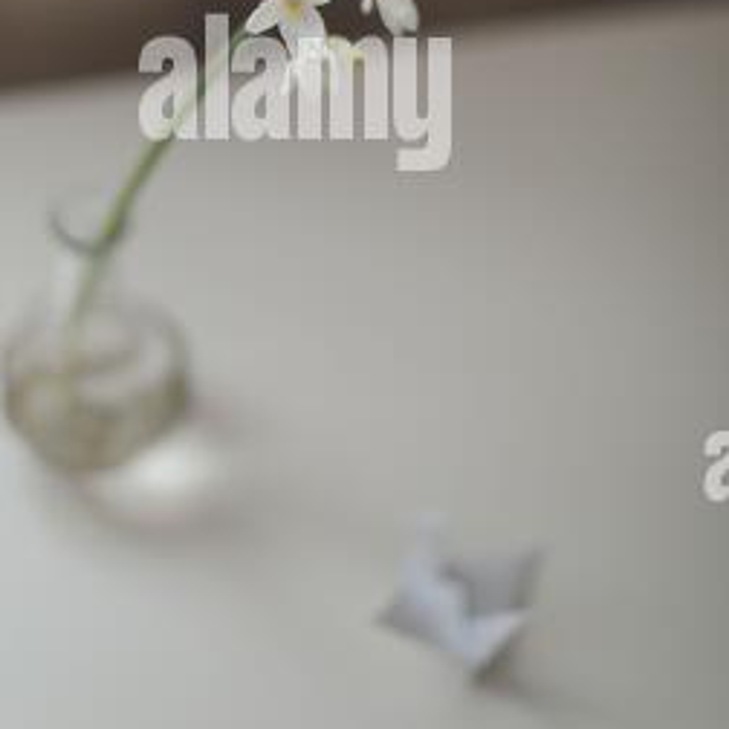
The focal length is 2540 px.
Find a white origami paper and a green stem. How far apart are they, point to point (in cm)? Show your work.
White origami paper: pixel (464, 600), depth ≈ 99.6 cm
Green stem: pixel (140, 180), depth ≈ 98.3 cm
Gap in the image plane ≈ 20.8 cm
Depth gap = 99.6 - 98.3 = 1.3 cm
Distance = √(gap in the image plane² + depth gap²) = √(20.8² + 1.3²) = 20.8 cm
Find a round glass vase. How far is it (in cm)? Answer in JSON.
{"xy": [91, 357], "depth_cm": 106.9}
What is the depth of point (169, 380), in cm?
108.0
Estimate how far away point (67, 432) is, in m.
1.059
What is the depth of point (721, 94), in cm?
135.0
